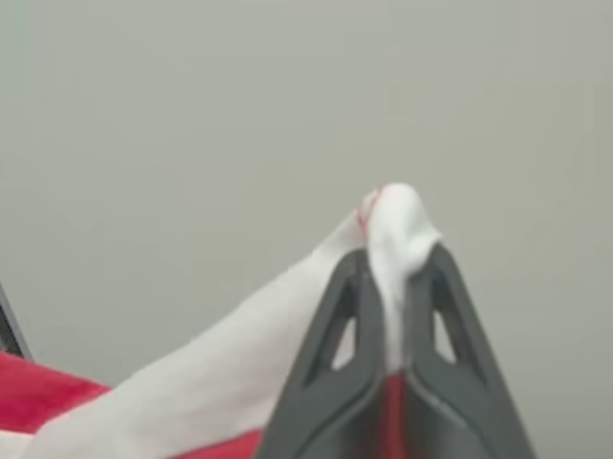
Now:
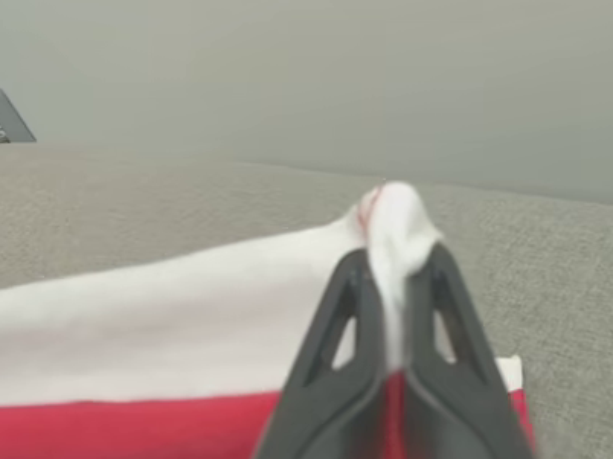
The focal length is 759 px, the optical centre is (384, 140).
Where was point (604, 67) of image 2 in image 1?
out of view
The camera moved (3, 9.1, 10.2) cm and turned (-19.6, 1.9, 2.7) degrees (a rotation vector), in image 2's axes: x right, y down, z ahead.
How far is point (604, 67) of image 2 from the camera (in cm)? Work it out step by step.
Same point in image 1: out of view, so can't triangulate
Estimated depth ≈ 61.5 cm
